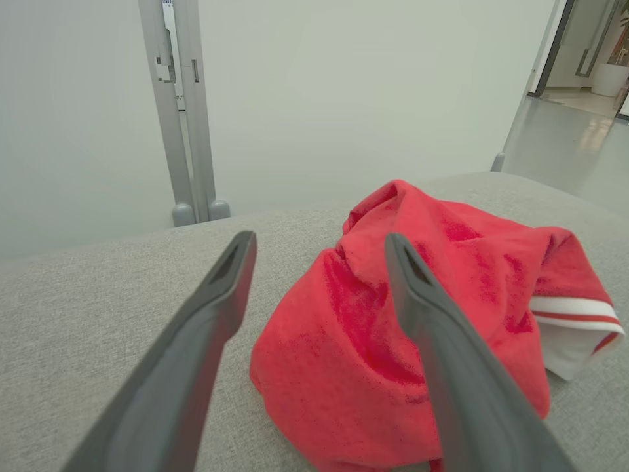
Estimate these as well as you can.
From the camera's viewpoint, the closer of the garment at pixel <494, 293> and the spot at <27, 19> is the garment at pixel <494, 293>.
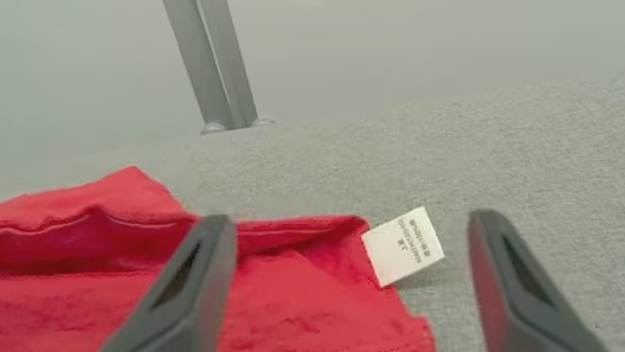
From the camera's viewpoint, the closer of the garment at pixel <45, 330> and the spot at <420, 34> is the garment at pixel <45, 330>.
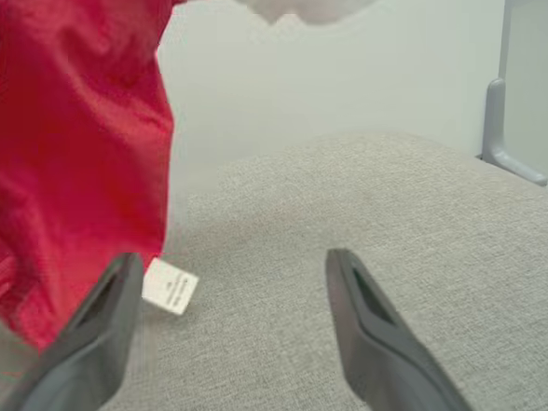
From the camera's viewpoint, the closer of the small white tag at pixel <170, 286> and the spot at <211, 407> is the spot at <211, 407>.
